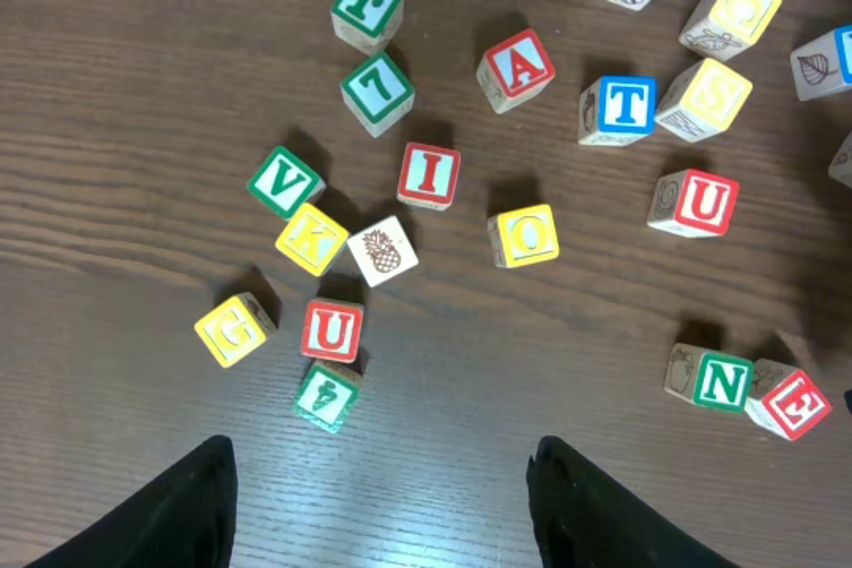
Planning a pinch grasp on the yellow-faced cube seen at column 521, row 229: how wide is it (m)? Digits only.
0.034
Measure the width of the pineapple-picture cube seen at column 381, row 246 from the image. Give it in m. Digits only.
0.030
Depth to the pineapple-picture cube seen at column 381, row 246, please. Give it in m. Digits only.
0.278
